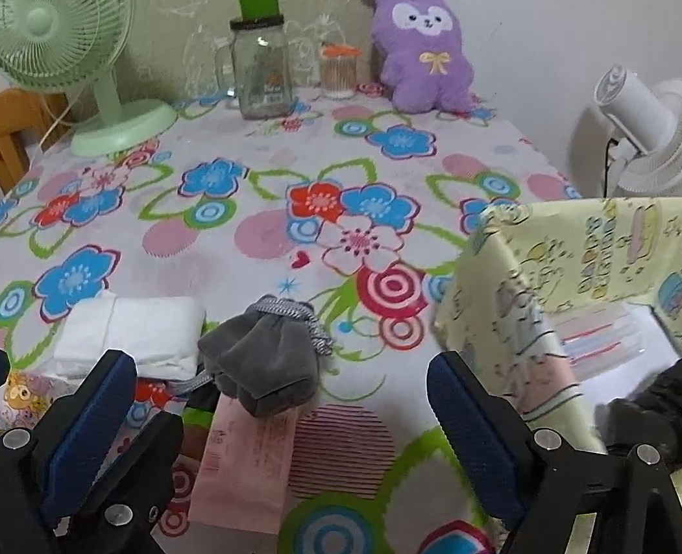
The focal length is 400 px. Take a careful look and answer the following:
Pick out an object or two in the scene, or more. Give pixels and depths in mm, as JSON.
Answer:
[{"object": "folded white cloth", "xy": [135, 338], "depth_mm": 204}, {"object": "floral tablecloth", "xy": [259, 217], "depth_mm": 346}, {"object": "grey gloves", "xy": [265, 354], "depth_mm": 165}, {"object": "pale green fabric bin", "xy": [609, 256], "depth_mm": 208}, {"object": "pink packet", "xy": [249, 471], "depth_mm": 159}]

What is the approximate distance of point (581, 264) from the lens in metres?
0.21

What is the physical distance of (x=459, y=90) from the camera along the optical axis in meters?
0.50

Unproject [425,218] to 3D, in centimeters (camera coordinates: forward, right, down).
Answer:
(34.2, 7.4, -4.9)

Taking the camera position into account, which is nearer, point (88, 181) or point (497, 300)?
point (497, 300)

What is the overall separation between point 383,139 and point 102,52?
361mm

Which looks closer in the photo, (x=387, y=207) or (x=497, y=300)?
(x=497, y=300)

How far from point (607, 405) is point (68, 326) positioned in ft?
1.08

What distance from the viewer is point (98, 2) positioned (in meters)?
0.30

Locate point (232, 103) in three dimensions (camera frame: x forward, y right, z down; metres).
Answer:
(0.571, -0.165, -0.273)

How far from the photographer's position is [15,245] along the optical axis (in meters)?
0.32

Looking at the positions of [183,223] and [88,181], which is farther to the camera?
[88,181]

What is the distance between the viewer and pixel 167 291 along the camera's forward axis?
0.922 feet

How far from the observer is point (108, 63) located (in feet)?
1.24

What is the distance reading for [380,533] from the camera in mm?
166

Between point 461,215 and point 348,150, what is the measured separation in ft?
0.53

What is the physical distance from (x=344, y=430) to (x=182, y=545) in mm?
107

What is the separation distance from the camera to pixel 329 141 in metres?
0.45
